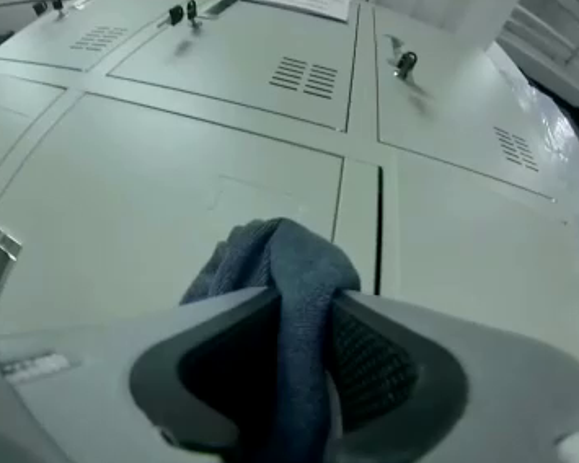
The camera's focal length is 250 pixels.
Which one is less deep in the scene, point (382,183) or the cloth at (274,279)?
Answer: It's the cloth at (274,279).
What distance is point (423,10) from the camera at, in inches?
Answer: Close to 38.2 in.
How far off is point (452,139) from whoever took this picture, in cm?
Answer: About 22.4 cm from the camera.
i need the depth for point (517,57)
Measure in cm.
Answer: It's 211.6 cm away.
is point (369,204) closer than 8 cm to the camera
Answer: No
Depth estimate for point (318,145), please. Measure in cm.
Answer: The camera is 19.5 cm from point (318,145).
